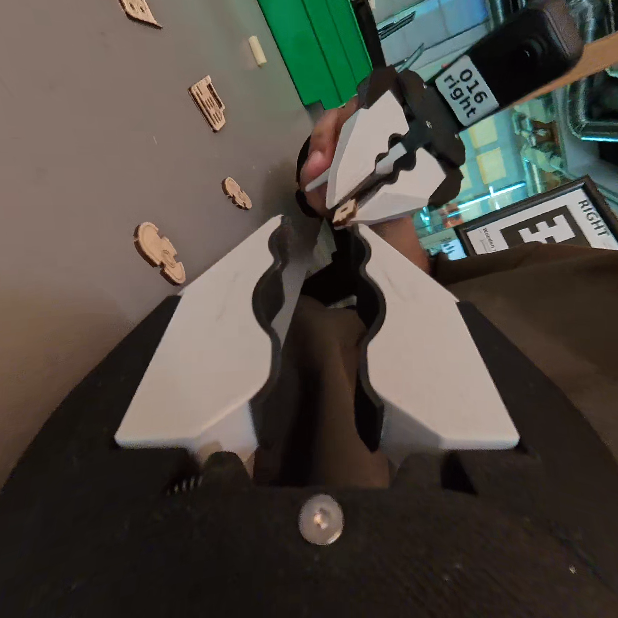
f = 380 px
Depth to point (189, 426), please.
1. 70 millimeters
2. 48 millimeters
3. 33 millimeters
4. 22 millimeters
1
Can you tell how far point (272, 456) is from the camera?
1. 205 millimeters
2. 63 millimeters
3. 35 millimeters
4. 114 millimeters
1
What's the depth to point (505, 237)?
1. 835 millimeters
2. 502 millimeters
1
Give me the range from the camera to point (159, 52).
1. 197 millimeters
2. 344 millimeters
1
I need to know: is point (202, 554) over 120 millimeters from the camera?
1. Yes
2. No
2
